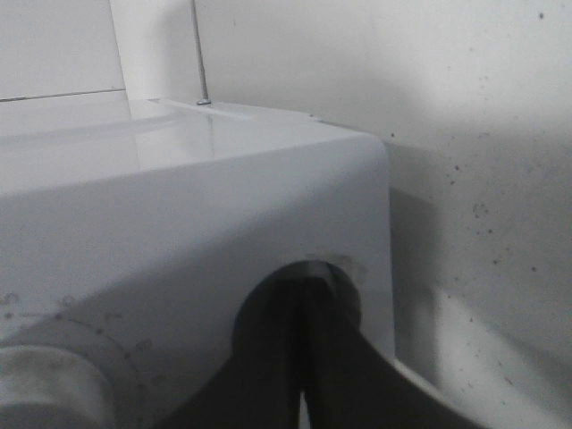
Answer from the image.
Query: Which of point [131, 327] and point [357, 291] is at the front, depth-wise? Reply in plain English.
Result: That's point [131, 327].
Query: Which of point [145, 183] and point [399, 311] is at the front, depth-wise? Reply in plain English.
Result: That's point [145, 183].
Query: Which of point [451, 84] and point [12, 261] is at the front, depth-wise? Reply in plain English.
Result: That's point [12, 261].
